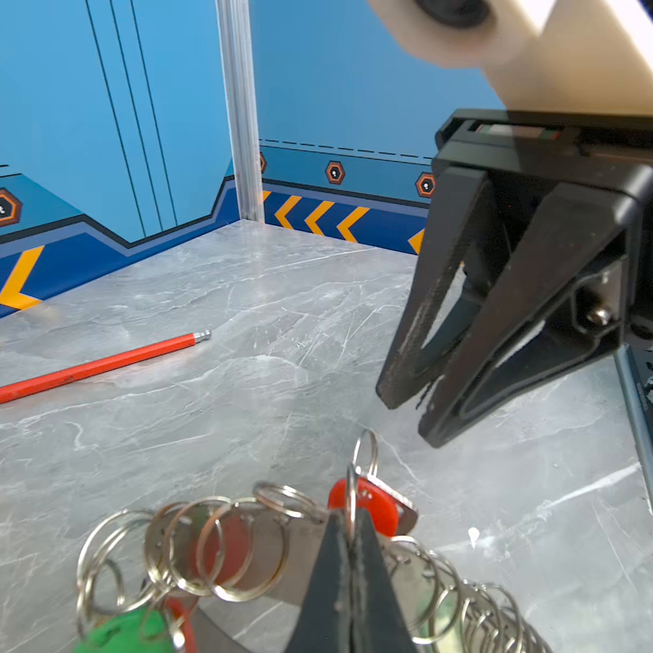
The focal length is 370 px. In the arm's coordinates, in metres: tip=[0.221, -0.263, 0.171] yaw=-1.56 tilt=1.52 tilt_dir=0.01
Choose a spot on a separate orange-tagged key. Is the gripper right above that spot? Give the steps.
Separate orange-tagged key: at (383, 509)
Where the gripper would land: (347, 530)
Gap right in the picture ≈ 0.010 m
Gap up in the picture ≈ 0.005 m
Picture right, in the arm's axes = (cos(yaw), sin(yaw)) = (cos(-1.56), sin(-1.56)) = (0.011, -1.000)
Picture up, in the arm's axes = (-sin(yaw), cos(yaw)) = (1.000, 0.011)
Move = gap right × picture right + gap up × picture up = 0.010 × (0.011, -1.000) + 0.005 × (1.000, 0.011) = (0.005, -0.010) m
Target = tip + move = (0.221, -0.263) + (0.005, -0.010) = (0.226, -0.273) m
Distance to move = √(0.005² + (-0.010)²) = 0.011 m
Lined up (within 0.02 m)? 0.011 < 0.02, so yes
